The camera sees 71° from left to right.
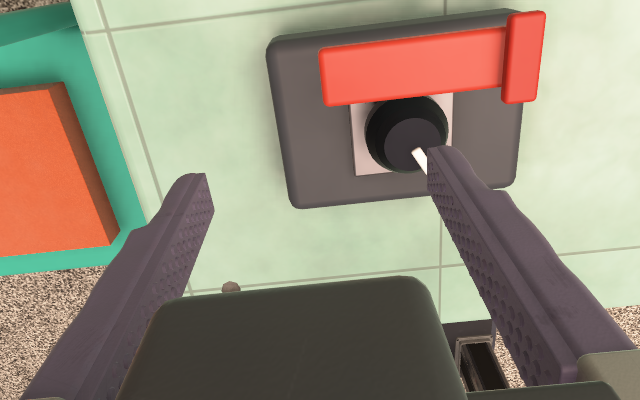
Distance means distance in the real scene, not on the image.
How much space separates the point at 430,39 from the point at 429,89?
0.097 ft

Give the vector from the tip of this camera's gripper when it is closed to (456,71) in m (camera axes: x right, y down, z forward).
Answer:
(0.084, -0.071, 0.106)

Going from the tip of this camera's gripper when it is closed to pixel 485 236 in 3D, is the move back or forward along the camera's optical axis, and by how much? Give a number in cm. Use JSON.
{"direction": "back", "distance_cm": 5.8}

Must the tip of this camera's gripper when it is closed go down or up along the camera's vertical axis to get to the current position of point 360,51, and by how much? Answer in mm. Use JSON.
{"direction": "up", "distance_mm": 81}

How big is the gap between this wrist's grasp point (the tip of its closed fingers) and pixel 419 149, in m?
0.198

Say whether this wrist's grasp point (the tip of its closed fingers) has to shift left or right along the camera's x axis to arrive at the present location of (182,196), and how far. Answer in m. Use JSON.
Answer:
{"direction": "left", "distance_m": 0.044}

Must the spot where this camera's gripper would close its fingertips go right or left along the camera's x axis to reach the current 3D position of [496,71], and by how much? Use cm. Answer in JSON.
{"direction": "right", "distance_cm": 10.9}

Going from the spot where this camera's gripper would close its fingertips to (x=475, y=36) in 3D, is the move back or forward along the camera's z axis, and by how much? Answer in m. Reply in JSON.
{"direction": "forward", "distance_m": 0.097}

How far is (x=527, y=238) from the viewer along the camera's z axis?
10.6cm

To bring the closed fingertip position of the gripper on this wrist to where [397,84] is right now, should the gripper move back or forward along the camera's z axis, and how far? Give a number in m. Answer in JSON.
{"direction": "forward", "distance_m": 0.109}

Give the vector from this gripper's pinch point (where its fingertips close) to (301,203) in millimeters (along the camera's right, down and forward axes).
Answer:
(-17, 11, 263)

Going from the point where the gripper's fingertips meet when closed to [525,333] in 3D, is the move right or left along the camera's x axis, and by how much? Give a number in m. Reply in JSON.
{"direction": "right", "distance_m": 0.041}

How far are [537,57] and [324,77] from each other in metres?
0.125

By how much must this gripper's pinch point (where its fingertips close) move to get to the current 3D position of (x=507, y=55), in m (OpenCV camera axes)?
(0.110, -0.077, 0.094)

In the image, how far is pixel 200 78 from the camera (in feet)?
1.388

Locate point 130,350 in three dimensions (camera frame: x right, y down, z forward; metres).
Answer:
(-0.040, 0.032, 0.096)

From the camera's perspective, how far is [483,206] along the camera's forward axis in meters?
0.121

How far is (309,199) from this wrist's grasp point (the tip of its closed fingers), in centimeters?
26.1

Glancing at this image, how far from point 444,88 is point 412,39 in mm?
36

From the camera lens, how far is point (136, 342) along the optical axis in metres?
0.099
